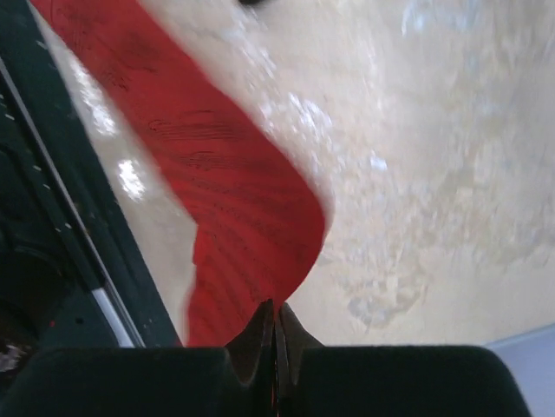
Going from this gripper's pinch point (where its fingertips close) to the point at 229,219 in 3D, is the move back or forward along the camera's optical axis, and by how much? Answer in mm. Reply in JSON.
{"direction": "forward", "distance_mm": 157}

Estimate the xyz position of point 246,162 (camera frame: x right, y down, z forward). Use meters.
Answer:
(-0.023, -0.035, 0.289)

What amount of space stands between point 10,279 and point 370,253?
0.277 m

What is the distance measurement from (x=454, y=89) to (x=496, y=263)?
0.188 meters

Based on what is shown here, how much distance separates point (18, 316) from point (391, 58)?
0.302 meters

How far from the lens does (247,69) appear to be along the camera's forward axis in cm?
26.1

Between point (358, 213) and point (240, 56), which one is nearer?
point (240, 56)

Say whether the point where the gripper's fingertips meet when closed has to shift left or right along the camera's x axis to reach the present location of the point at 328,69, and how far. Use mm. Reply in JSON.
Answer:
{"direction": "right", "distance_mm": 38}

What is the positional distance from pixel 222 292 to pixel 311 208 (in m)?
0.106

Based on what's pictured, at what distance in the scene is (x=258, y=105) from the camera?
27.2 cm

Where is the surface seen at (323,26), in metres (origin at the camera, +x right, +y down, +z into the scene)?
(0.032, -0.123, 0.256)

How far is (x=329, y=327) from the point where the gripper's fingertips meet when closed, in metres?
0.248

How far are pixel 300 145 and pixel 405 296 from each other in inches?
7.59

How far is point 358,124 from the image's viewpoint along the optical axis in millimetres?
289

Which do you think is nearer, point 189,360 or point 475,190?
point 189,360

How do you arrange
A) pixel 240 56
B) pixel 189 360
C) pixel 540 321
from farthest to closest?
pixel 540 321 → pixel 240 56 → pixel 189 360

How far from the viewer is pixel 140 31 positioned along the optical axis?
24.1 cm

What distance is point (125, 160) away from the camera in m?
0.275

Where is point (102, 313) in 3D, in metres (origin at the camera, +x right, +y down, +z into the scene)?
(-0.151, 0.090, 0.323)

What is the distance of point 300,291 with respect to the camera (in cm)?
35.0

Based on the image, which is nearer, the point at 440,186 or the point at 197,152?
the point at 197,152

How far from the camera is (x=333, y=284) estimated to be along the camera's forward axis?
0.352 m

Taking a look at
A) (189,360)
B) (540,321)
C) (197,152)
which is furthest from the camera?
(540,321)

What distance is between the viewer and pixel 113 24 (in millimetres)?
238

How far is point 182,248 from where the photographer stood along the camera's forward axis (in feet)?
1.025

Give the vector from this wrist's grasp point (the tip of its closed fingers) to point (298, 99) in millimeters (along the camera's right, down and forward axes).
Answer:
(17, -117, 129)
